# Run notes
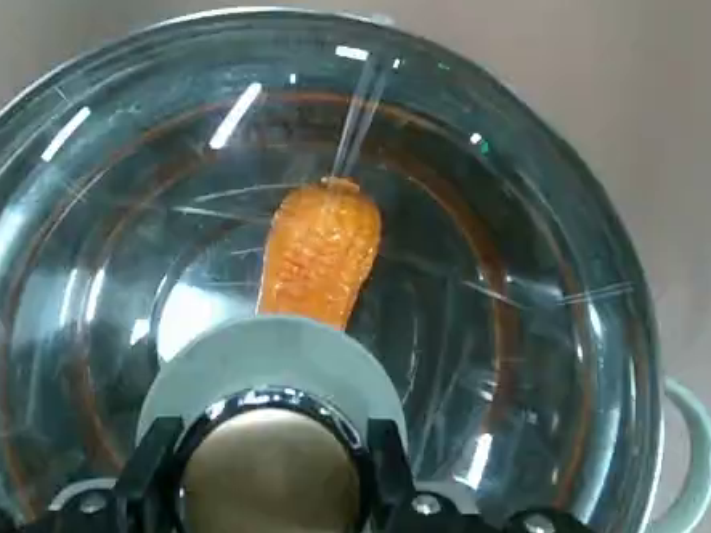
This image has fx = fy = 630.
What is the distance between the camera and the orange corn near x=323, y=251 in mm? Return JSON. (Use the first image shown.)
{"result_mm": 236}

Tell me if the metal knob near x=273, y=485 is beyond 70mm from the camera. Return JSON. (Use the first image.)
{"result": true}

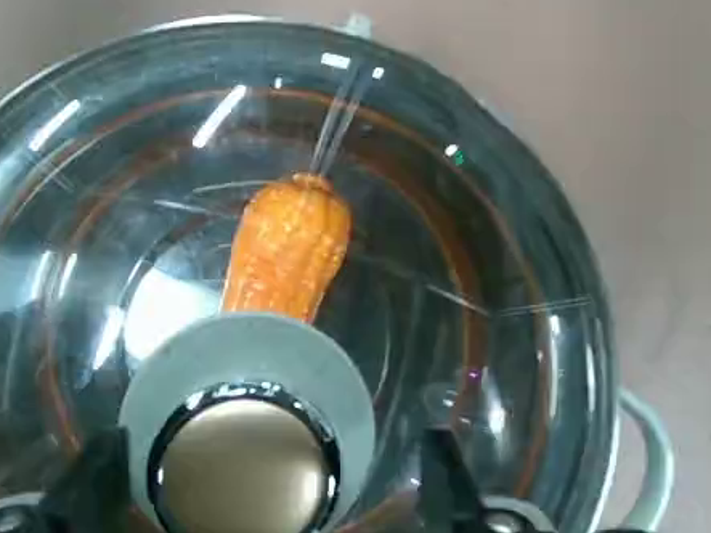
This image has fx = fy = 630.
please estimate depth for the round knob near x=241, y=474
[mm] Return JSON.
{"result_mm": 139}

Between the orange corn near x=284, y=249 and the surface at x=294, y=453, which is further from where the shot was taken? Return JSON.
{"result": "orange corn near x=284, y=249"}

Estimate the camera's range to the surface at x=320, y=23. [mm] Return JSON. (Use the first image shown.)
{"result_mm": 183}

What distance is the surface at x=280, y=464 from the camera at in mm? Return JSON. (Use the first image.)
{"result_mm": 125}

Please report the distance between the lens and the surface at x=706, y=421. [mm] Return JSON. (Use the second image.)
{"result_mm": 367}

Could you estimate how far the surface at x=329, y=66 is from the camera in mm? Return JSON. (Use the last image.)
{"result_mm": 203}

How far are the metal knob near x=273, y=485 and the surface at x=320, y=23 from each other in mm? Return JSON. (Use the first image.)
{"result_mm": 130}

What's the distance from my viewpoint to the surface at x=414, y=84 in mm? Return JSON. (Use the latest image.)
{"result_mm": 205}

